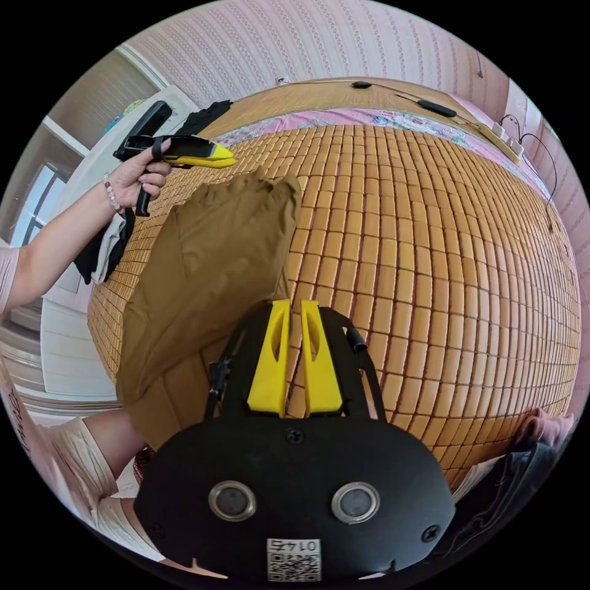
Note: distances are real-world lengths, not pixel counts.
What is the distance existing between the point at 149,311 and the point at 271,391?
35.8cm

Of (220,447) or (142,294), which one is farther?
(142,294)

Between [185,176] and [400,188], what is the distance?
1.898 ft

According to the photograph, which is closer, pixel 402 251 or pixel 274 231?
pixel 402 251

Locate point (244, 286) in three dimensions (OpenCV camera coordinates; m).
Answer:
(-0.067, -0.019, 0.214)

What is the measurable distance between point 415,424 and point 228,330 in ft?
0.789

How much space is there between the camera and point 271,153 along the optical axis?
0.905ft

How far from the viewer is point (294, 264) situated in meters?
0.200

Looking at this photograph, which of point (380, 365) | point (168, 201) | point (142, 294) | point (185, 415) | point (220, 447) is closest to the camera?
point (220, 447)

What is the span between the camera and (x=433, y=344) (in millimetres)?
137

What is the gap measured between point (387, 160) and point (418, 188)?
0.255 ft

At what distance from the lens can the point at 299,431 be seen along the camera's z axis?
4.5 centimetres

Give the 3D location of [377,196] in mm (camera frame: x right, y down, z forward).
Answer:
(109, -140, 190)

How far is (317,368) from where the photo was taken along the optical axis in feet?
0.235

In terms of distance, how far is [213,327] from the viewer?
0.213 m

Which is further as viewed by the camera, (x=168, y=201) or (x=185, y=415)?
(x=168, y=201)

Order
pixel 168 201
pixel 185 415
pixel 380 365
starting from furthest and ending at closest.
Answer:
pixel 168 201, pixel 185 415, pixel 380 365

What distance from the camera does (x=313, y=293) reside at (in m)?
0.186

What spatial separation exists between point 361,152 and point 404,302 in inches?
10.41

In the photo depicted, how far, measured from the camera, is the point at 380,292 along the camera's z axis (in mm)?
166

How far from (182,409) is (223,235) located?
283 mm

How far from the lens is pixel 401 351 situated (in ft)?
0.481

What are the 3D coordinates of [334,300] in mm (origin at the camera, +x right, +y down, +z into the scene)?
(41, -1, 178)
